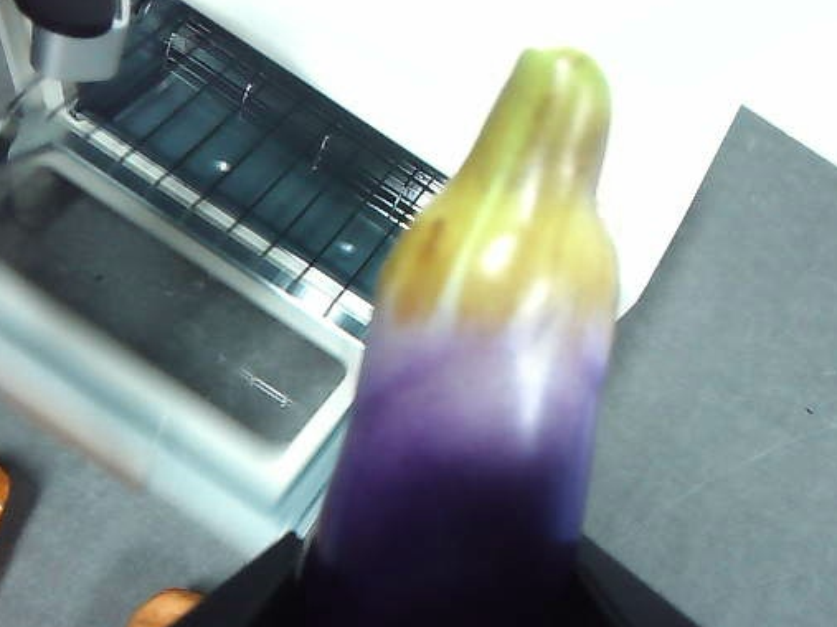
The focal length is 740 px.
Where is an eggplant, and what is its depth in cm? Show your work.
Pixel: (441, 556)
Endpoints: (355, 399), (593, 435)
Apparent size = sqrt((593 - 355)**2 + (435 - 399)**2) = 241 px
Physical size ~ 3.2 cm
Distance = focal length * physical size / apparent size = 740 * 3.2 / 241 = 9.8 cm
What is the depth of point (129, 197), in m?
0.48
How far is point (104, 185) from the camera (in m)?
0.49
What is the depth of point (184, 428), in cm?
44.2
